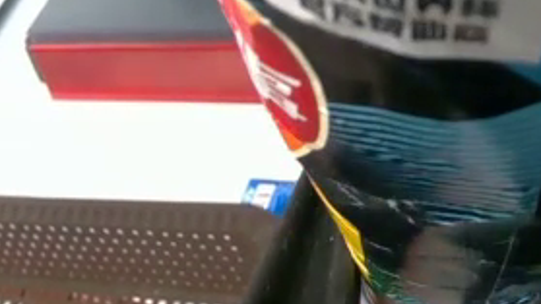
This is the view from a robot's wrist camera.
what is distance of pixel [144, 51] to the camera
About 401 millimetres.
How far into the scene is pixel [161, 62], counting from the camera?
About 403 millimetres.
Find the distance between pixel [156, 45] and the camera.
About 396 millimetres.
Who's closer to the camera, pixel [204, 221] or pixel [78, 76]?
Pixel [204, 221].
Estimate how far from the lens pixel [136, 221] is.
About 395 millimetres.
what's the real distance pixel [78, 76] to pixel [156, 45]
About 71 millimetres.
